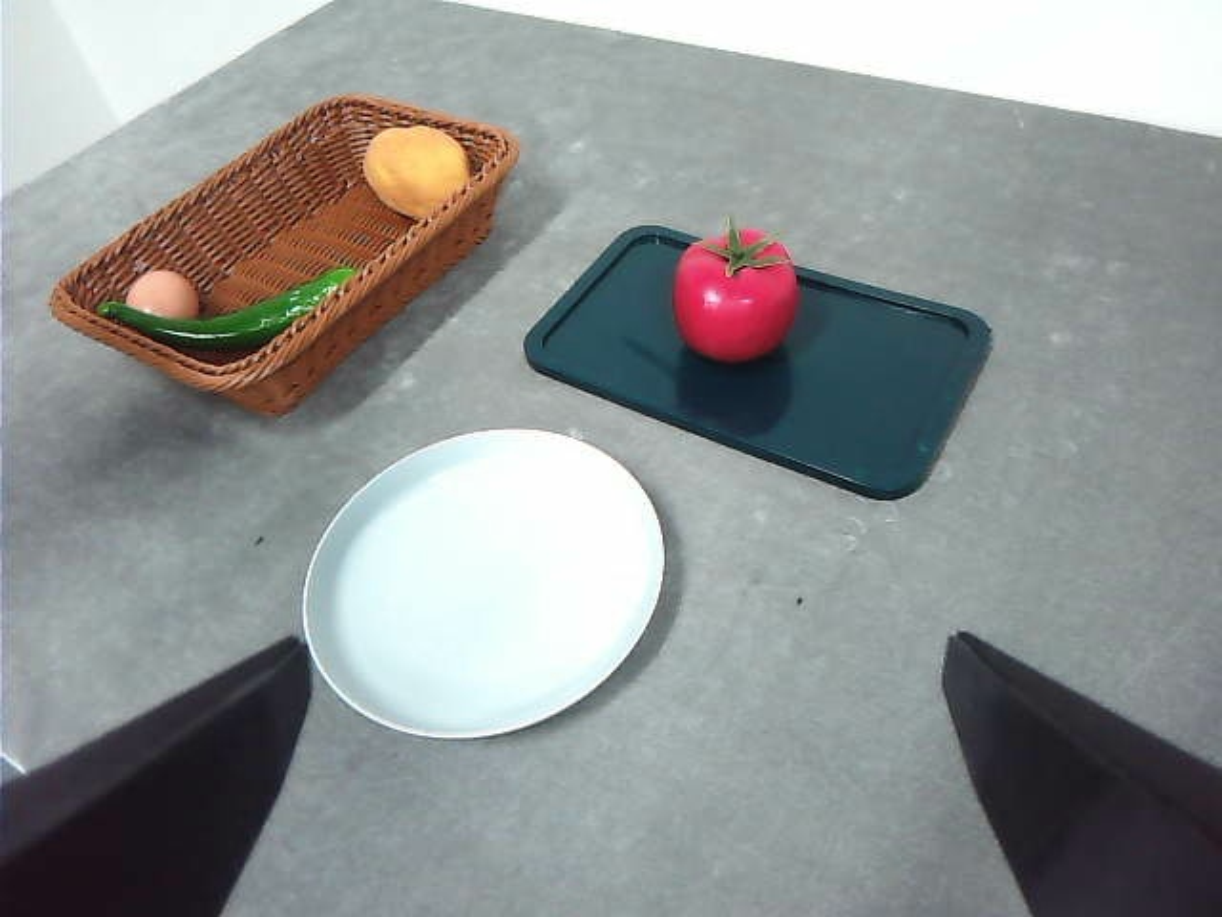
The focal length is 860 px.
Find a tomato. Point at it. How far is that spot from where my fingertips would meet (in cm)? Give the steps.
Where the fingertips would meet: pixel (633, 662), depth ~ 12.3 cm
Tomato: pixel (736, 281), depth ~ 49.7 cm
Ahead = object depth - fingertip depth = 49.7 - 12.3 = 37.4 cm
Right of the fingertips ~ 6.2 cm
Down from the fingertips ~ -13.0 cm
Straight-line distance = sqrt(ahead**2 + right**2 + down**2) = sqrt(37.4**2 + 6.2**2 + (-13.0)**2) = 40.1 cm
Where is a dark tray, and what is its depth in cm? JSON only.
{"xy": [854, 405], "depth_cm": 51.1}
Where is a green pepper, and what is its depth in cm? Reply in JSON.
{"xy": [249, 329], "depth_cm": 55.3}
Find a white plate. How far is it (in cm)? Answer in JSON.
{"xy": [485, 581], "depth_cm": 45.3}
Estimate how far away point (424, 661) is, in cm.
42.7
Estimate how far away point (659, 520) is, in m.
0.474
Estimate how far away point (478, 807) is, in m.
0.382
